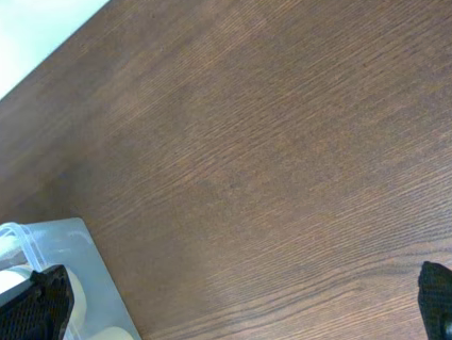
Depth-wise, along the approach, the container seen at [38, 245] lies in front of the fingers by 21.9cm.
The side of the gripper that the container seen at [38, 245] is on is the left.
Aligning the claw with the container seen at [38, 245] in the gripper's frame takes 21.2cm to the left and 16.5cm down.
